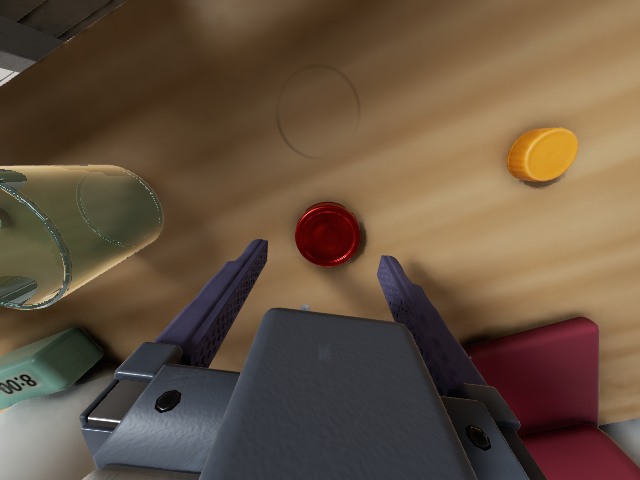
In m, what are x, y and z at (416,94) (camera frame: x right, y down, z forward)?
(0.074, -0.111, 0.176)

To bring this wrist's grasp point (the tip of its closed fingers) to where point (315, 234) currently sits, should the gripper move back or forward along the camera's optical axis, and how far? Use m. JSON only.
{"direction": "forward", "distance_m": 0.039}

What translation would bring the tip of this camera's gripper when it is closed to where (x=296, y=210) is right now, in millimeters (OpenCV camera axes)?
(-24, -40, 45)

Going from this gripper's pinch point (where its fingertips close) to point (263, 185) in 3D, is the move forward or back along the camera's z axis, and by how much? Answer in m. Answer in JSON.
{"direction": "forward", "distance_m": 0.038}

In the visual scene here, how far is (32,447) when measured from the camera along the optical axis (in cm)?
20.8

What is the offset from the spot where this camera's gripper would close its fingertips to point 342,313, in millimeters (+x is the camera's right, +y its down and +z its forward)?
(22, 67, 85)

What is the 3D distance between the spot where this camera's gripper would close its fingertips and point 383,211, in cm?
8.0

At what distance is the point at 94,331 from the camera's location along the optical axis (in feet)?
0.905

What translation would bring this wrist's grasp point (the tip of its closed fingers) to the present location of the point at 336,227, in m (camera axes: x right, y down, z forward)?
(0.012, -0.024, 0.036)

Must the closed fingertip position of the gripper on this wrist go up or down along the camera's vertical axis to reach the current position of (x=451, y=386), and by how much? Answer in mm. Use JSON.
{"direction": "down", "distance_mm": 33}

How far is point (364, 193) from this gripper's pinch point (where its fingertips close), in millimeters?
75

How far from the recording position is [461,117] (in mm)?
181

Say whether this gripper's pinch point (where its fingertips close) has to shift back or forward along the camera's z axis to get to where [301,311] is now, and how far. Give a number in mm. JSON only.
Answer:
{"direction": "back", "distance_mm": 119}

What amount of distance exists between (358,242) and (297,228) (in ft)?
0.183

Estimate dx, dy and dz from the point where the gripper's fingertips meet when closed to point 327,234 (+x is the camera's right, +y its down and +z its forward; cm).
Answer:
(0.4, -1.8, 3.8)

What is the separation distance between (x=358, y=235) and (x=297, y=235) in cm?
5.4

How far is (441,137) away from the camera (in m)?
0.187

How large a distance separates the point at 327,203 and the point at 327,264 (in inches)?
2.22

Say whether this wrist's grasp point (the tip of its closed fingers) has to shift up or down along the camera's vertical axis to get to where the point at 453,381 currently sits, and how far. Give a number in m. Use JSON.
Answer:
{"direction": "down", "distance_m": 0.033}

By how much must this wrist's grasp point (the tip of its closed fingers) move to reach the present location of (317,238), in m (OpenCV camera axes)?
(-0.005, -0.014, 0.040)
